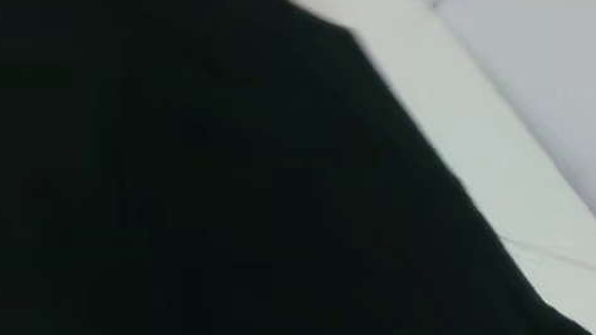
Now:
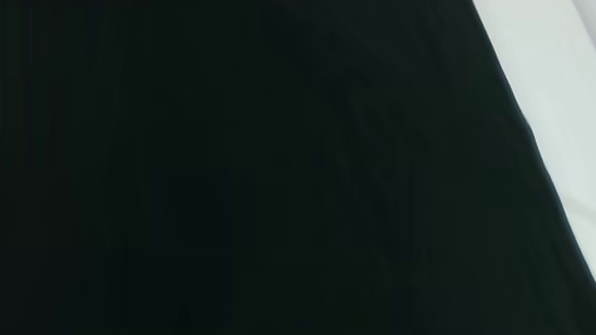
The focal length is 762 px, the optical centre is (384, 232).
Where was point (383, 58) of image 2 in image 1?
[316, 140]
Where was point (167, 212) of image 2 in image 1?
[161, 292]
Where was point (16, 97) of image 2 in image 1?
[27, 221]
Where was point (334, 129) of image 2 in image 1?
[285, 206]
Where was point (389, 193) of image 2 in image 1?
[342, 251]
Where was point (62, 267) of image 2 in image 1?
out of view
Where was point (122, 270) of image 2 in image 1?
out of view
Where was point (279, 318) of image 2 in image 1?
out of view
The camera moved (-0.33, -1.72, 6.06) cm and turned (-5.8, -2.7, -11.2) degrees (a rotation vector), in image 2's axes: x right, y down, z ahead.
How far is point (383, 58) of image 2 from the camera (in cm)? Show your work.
Match in image 1: (316, 140)
Lens distortion: small
Corrected for the turn = (316, 140) rotated by (5.8, 2.7, 11.2) degrees = (378, 53)
Disparity in x = 378 - 383 = -5 px, too small to triangulate
Depth by eye ≈ 46.7 cm
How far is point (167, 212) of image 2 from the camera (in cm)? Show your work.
Match in image 1: (161, 292)
Lens distortion: small
Corrected for the turn = (161, 292) rotated by (5.8, 2.7, 11.2) degrees = (199, 175)
Disparity in y = 175 - 212 = -37 px
Pixels from centre = 175 - 232 = -57 px
Depth = (focal length × move down - pixels from centre × move ahead) / disparity = (762 × (-1.72) - (-57) × 6.06) / (-37) = (-1310.64 - (-345.42)) / (-37) = -965.22 / (-37) = 26.1 cm
